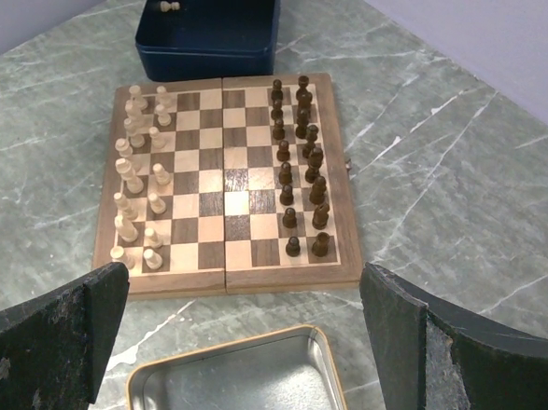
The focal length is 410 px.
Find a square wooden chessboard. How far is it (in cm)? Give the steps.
Position in the image: (225, 235)
Edge pixels: (102, 193), (348, 179)
Apparent size = √((348 - 102)² + (193 - 179)²) = 246 px
True size ≈ 28.6 cm
Depth = focal length × true size / apparent size = 410 × 28.6 / 246 = 47.7 cm
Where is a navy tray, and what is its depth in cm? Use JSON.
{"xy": [219, 34], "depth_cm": 61.1}
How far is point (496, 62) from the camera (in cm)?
53.0
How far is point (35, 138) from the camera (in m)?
0.540
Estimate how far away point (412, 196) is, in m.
0.482
